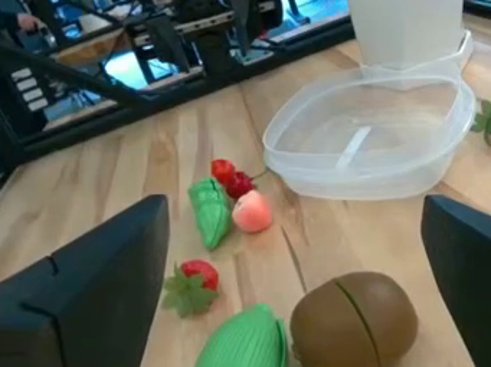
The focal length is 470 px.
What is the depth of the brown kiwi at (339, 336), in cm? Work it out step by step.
Real size ≈ 6.3 cm
Opposite edges: (299, 361), (408, 295)
Size in pixels = √((408 - 299)² + (361 - 295)²) = 127 px
Distance from the camera = focal length · real size / size in pixels = 470 · 6.3 / 127 = 23.3 cm
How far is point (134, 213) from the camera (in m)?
0.093
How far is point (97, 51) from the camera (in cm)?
167.1
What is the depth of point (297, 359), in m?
0.237
